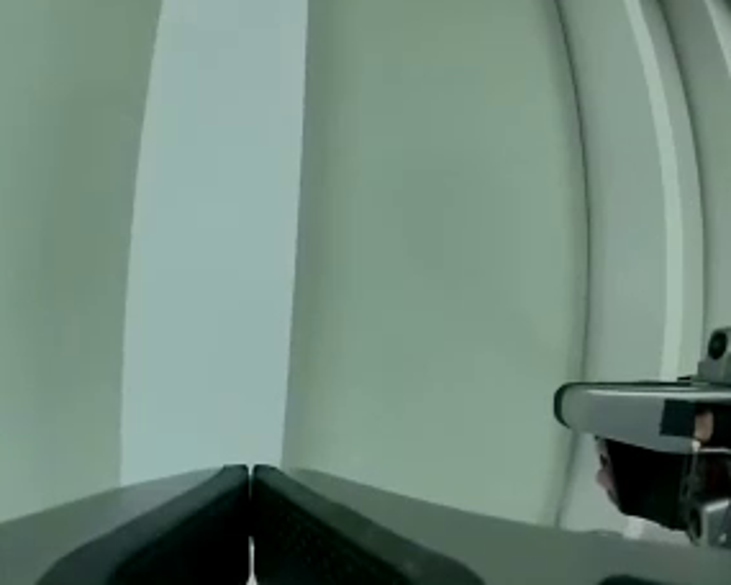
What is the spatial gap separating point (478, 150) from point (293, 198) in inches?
20.44

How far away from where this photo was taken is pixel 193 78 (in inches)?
16.38

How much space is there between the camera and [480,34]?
2.767 feet

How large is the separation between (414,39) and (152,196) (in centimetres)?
66.9

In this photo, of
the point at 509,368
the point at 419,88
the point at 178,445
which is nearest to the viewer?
the point at 178,445

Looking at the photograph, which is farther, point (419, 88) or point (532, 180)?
point (532, 180)

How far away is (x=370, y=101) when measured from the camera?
71.9cm

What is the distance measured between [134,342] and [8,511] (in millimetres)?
454

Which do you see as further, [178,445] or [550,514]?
[550,514]

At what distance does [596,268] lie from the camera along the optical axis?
951mm

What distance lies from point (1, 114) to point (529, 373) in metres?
1.184

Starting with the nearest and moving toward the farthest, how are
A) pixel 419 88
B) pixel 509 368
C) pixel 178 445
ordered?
1. pixel 178 445
2. pixel 419 88
3. pixel 509 368

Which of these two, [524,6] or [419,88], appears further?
[524,6]

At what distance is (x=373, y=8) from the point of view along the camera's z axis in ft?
2.366

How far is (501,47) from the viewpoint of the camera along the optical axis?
87.0 cm

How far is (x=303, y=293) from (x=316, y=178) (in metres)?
0.209

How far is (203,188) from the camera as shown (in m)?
0.429

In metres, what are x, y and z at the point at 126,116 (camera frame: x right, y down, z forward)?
(-0.369, -0.290, 0.505)

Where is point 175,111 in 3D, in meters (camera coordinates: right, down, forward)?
(-0.223, -0.227, 0.408)

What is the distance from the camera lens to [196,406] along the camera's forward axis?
0.435 metres

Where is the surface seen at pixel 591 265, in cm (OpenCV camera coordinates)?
(56.3, -6.1, 96.2)

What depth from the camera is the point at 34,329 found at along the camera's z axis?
1.479ft

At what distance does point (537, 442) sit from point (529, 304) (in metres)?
0.344
